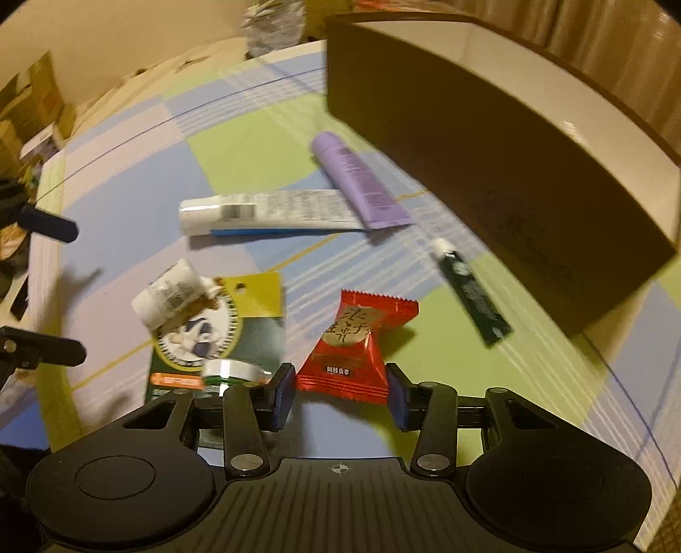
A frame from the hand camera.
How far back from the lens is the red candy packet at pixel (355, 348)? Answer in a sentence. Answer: I'd say 5.6in.
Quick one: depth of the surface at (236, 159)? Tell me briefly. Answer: Estimated at 10.7in.
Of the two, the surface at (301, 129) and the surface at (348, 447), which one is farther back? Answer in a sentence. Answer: The surface at (301, 129) is further.
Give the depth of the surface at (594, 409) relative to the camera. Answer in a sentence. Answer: That's 6.5in.
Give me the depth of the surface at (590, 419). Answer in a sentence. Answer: The surface at (590, 419) sits about 6.4in away.
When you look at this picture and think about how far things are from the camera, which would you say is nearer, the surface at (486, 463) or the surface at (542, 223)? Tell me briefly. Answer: Going with the surface at (486, 463).
